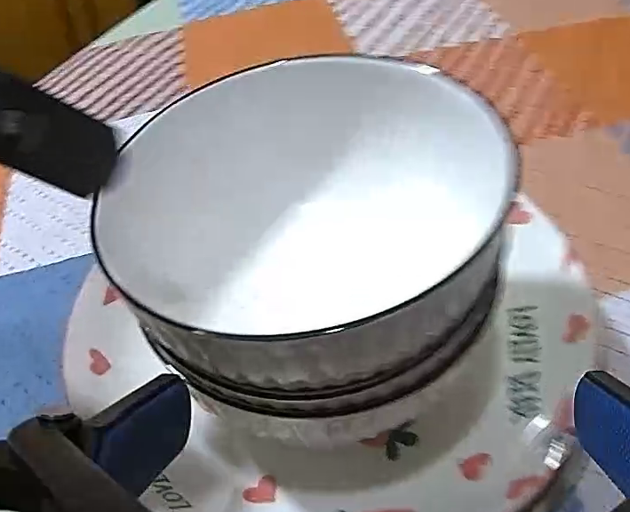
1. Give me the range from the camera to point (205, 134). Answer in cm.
The camera is 21.4 cm from point (205, 134).
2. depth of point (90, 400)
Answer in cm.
The depth is 23.2 cm.
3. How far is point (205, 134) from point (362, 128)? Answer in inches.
Roughly 2.0 in in a straight line.
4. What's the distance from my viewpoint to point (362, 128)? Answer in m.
I'd say 0.210 m.
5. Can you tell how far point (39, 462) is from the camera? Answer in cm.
Maybe 8.1 cm.
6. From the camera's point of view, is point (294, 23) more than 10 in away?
yep
